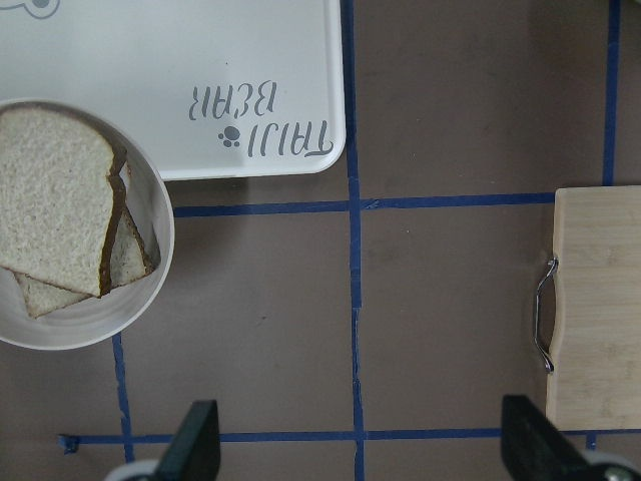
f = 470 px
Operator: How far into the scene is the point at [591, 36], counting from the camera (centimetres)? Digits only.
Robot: 41.3
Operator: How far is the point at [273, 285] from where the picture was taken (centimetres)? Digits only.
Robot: 45.7
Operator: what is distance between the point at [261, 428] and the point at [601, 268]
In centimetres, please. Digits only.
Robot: 36.6
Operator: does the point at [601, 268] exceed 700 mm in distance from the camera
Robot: No
